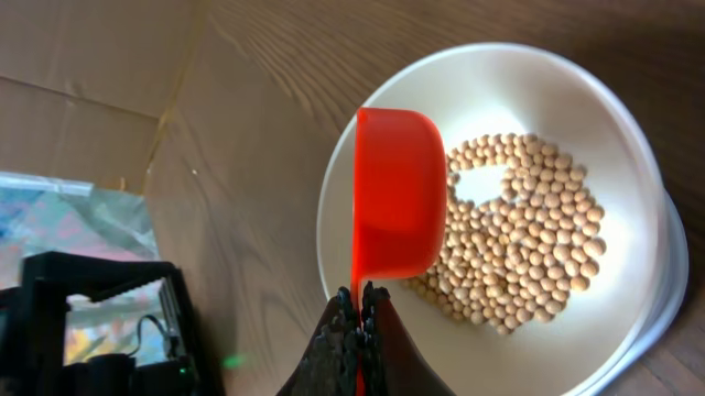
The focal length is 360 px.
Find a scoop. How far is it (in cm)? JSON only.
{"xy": [400, 155], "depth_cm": 10.2}
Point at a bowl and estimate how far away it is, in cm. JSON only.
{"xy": [488, 88], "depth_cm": 18.4}
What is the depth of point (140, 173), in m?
0.876
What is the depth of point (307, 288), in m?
0.381
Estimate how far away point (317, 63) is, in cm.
42.3
